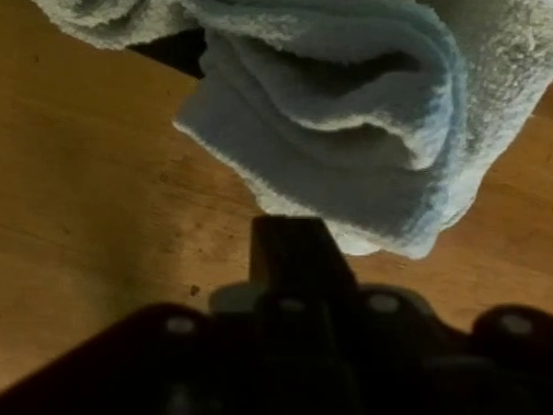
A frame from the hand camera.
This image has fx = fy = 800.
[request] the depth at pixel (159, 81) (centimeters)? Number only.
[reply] 39
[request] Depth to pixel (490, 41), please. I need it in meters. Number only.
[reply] 0.25
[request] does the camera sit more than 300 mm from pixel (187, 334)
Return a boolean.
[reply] false
